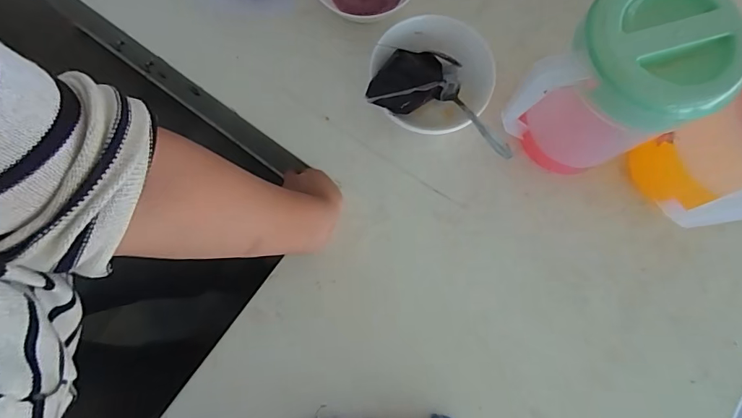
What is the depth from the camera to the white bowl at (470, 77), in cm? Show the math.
Opposite edges: (369, 75), (496, 75)
Actual span parallel to the image plane ~ 15.5 cm
Span in the image = 496 - 369 = 127 px
Focal length ~ 440 px
Distance = focal length * actual span / span in the image = 440 * 15.5 / 127 = 53.7 cm
